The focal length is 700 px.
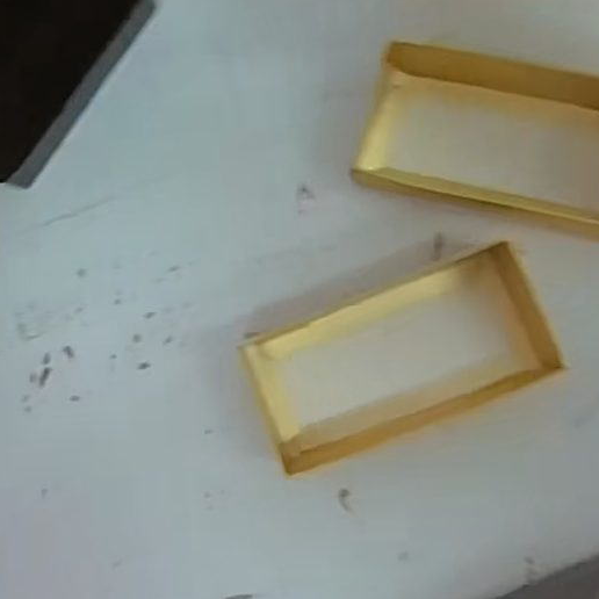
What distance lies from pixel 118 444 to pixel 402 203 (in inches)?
6.47

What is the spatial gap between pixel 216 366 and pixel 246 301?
0.103ft

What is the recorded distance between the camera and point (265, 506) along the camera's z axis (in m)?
0.307

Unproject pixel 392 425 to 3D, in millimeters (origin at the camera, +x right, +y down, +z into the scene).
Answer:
(39, 54, 311)

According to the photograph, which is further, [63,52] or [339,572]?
[339,572]

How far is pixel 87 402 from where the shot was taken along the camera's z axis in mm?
312

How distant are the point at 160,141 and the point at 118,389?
0.114m

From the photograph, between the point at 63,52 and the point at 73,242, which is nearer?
the point at 63,52

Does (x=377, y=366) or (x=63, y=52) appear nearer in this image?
(x=63, y=52)

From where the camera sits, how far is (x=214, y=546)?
308 mm

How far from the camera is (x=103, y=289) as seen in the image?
0.315 m

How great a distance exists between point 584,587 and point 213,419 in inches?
7.50

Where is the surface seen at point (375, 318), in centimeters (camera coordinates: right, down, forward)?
(3.2, 0.8, 31.3)

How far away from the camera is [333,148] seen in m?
0.314

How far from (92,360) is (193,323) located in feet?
0.162

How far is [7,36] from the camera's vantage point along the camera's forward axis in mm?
232

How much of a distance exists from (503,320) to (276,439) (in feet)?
0.354

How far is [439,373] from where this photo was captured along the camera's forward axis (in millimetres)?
312

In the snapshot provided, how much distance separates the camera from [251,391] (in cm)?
30.7

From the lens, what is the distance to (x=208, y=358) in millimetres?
310

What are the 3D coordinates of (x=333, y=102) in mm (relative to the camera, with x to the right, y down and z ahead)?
(15, -88, 313)
